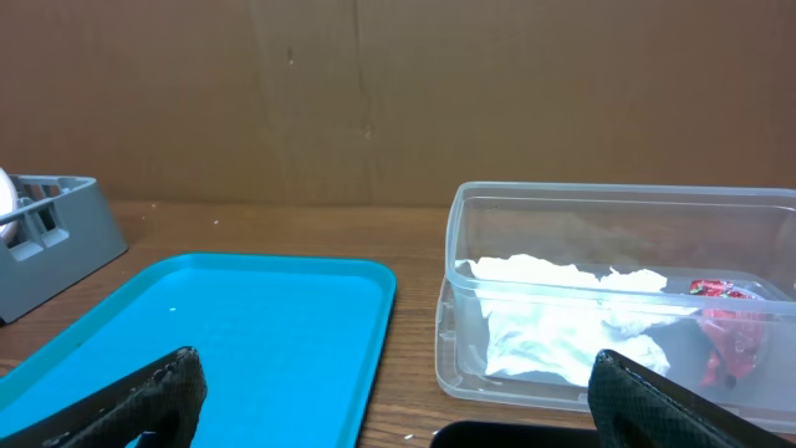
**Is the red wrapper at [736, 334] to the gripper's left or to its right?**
Right, as far as I can tell.

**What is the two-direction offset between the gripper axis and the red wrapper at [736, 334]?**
It's 21.3 cm right and 9.7 cm down.

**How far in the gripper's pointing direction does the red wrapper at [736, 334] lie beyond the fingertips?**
About 12.8 cm.

